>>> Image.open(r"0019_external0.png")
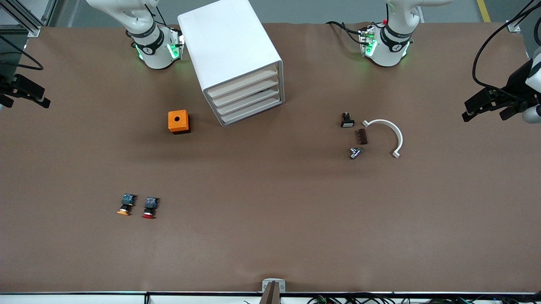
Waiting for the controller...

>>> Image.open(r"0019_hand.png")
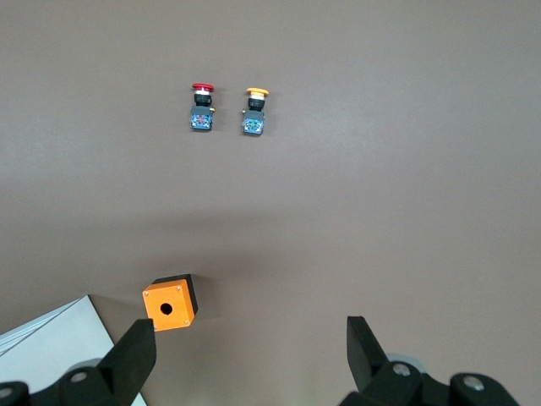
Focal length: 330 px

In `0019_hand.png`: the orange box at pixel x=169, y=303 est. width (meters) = 0.086
